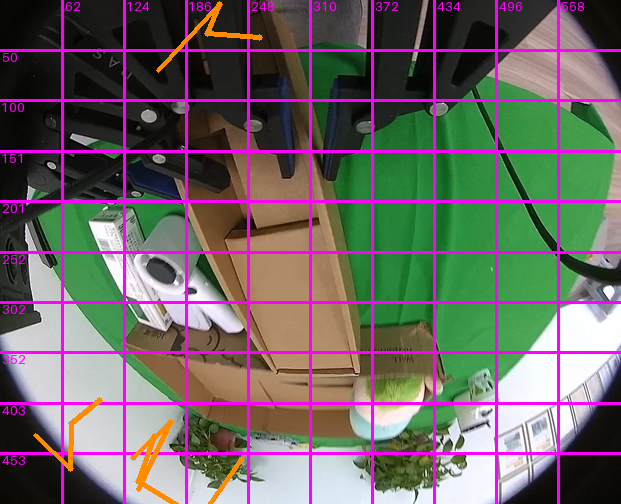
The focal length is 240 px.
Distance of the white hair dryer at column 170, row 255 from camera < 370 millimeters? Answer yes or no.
yes
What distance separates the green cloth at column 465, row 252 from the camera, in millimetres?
The depth is 198 millimeters.
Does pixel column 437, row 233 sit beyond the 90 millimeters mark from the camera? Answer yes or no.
yes
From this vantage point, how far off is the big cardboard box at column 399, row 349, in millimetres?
231 millimeters from the camera.
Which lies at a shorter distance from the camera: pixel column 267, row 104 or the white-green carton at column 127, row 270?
Pixel column 267, row 104 is closest.
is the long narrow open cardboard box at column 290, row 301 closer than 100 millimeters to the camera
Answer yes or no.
no
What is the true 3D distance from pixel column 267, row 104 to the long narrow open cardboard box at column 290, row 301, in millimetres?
They're about 142 millimeters apart.
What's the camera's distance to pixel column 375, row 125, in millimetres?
That's 76 millimeters.
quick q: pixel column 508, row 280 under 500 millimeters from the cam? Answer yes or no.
yes
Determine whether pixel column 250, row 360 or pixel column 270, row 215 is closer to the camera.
It looks like pixel column 270, row 215 is nearer.
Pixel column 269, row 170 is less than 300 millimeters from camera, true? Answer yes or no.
yes
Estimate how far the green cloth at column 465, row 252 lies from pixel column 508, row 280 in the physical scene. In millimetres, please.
Straight line: 94 millimeters.
